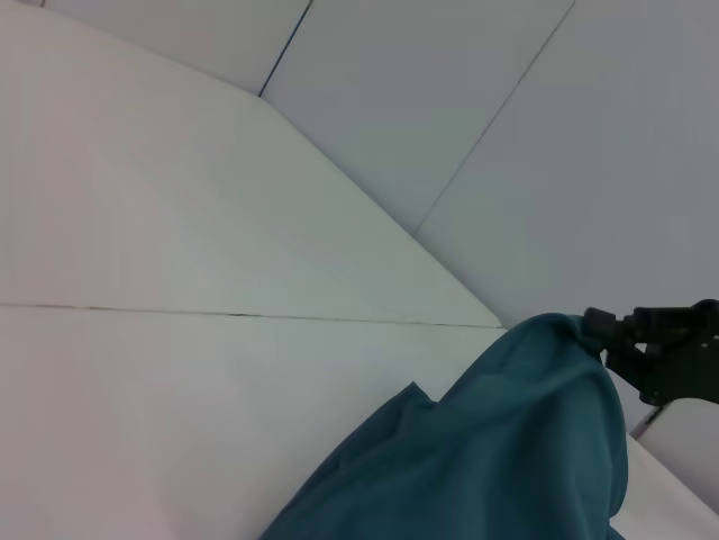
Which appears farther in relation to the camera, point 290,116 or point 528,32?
point 290,116

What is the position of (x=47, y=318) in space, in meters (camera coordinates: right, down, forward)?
(-0.162, 0.024, 0.368)

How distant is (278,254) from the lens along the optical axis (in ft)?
2.059

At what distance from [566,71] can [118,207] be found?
0.586 m

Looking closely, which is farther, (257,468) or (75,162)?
(75,162)

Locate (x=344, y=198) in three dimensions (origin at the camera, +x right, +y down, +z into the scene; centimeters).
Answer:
(-1.1, -10.3, 92.6)

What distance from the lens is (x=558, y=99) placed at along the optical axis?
85.7cm

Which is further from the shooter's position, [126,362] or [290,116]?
[290,116]

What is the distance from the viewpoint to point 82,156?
0.564m

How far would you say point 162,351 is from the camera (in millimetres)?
401

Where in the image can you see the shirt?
(494,449)

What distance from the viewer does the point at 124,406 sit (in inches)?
13.55

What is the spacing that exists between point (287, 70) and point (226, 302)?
0.719 m

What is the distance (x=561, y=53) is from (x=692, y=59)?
0.502 feet

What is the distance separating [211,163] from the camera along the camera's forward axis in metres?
0.735

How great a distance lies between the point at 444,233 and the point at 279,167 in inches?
9.67

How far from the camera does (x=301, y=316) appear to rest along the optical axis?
54.6cm

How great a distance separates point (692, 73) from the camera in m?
0.768
